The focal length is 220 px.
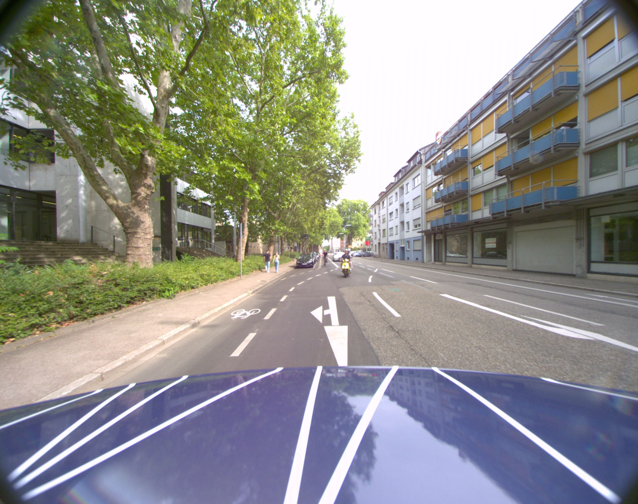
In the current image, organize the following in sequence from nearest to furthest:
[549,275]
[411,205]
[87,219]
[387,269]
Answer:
[549,275] → [87,219] → [387,269] → [411,205]

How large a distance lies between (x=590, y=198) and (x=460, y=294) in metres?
7.76

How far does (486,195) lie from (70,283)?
22.6 metres

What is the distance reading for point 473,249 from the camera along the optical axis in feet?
61.3

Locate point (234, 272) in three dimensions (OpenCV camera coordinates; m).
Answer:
(-4.85, 1.03, 12.67)

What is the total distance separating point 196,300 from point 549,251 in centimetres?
1779

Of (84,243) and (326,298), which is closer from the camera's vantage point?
(326,298)

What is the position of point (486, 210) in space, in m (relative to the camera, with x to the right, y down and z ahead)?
(12.72, -3.37, 17.14)

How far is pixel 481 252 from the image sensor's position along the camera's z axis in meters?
18.7

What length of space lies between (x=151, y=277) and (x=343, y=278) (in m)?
9.64

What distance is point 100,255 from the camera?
490 inches

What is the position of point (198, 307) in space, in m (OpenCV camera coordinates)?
(-3.68, 1.61, 6.75)

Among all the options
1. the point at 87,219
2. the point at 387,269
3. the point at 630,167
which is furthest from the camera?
the point at 387,269

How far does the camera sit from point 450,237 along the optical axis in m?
22.6

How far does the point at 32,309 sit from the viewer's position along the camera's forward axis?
388 centimetres

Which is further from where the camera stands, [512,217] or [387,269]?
[387,269]

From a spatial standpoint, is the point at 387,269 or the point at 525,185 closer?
the point at 525,185

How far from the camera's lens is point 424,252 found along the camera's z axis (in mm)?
27144

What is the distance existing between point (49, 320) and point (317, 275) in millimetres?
12885

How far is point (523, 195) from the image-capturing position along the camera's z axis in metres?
13.9

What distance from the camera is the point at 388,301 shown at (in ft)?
24.2

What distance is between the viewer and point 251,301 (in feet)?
26.5

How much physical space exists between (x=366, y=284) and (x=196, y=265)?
349 inches
